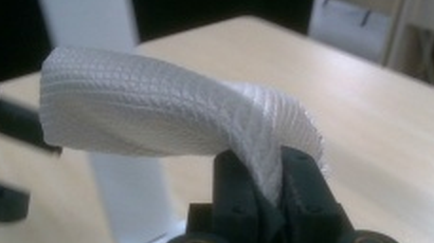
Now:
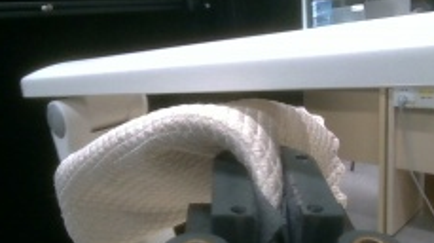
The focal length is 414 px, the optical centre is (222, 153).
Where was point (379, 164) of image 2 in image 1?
[391, 16]
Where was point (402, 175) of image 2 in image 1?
[412, 33]
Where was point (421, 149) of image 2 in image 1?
out of view
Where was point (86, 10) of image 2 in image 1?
out of view
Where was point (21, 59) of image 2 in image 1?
out of view
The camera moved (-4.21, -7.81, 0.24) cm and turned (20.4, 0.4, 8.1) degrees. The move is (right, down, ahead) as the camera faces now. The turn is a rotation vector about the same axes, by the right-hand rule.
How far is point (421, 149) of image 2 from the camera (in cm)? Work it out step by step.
In image 1: out of view, so can't triangulate
Depth by eye ≈ 166.4 cm
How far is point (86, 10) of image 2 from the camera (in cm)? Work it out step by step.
In image 1: out of view, so can't triangulate
Depth by eye ≈ 114.4 cm
